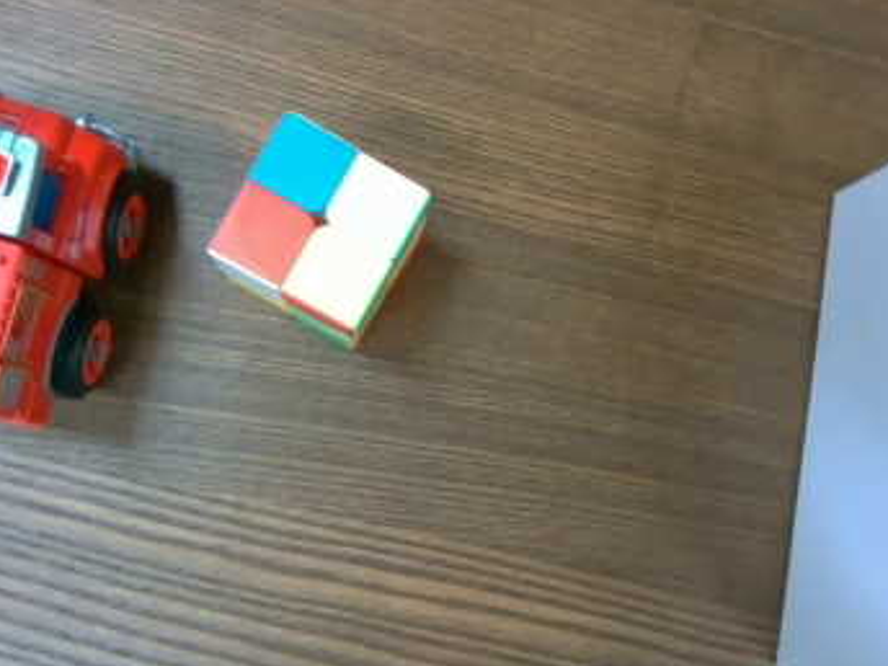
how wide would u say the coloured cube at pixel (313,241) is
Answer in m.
about 0.051 metres
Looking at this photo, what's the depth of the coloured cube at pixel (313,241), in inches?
about 9.8 inches
